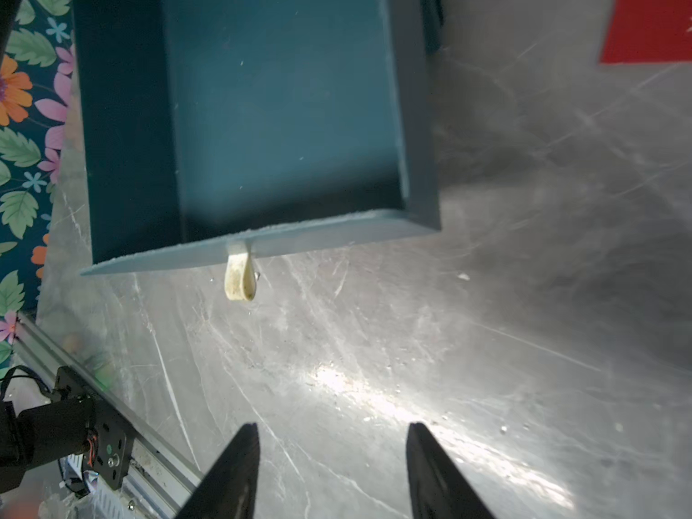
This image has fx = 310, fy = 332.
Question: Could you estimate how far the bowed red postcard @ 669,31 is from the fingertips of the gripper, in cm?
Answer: Roughly 24.2 centimetres.

